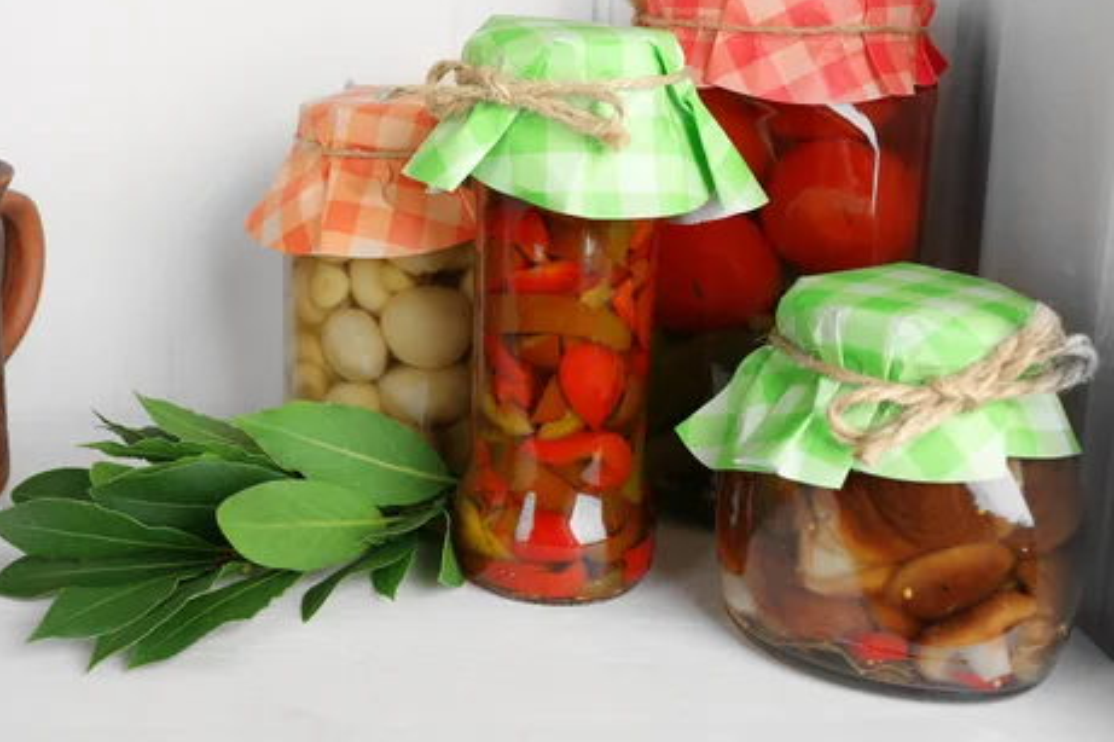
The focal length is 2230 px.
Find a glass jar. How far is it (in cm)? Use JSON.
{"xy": [808, 155], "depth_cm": 76.0}
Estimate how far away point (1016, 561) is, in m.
0.660
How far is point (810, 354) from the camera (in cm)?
67.9
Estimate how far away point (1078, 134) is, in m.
0.724
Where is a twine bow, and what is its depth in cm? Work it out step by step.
Location: (953, 390)
Opposite edges: (827, 412), (1098, 354)
Size in the image = √((1098 - 827)² + (412 - 354)²) = 277 px
Actual size ≈ 8.1 cm
Depth = focal length × actual size / size in the image = 2230 × 8.1 / 277 = 65.2 cm
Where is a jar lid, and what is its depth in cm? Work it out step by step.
Location: (890, 356)
Opposite edges: (677, 429), (1088, 356)
Size in the image = √((1088 - 677)² + (429 - 356)²) = 417 px
Actual size ≈ 12.5 cm
Depth = focal length × actual size / size in the image = 2230 × 12.5 / 417 = 66.8 cm
